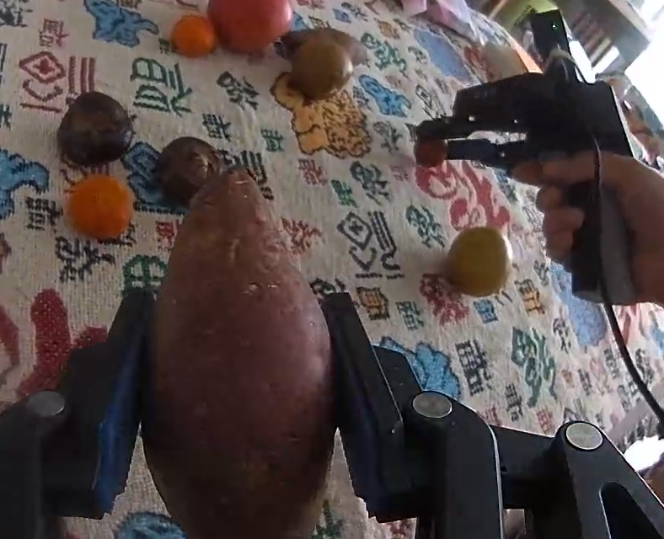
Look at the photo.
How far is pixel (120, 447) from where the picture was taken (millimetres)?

80 millimetres

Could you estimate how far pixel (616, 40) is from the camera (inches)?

110.7 inches

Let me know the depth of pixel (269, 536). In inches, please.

3.5 inches

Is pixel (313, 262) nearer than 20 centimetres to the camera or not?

no

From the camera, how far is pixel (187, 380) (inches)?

3.6 inches

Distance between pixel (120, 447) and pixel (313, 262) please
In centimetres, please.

24.8 centimetres

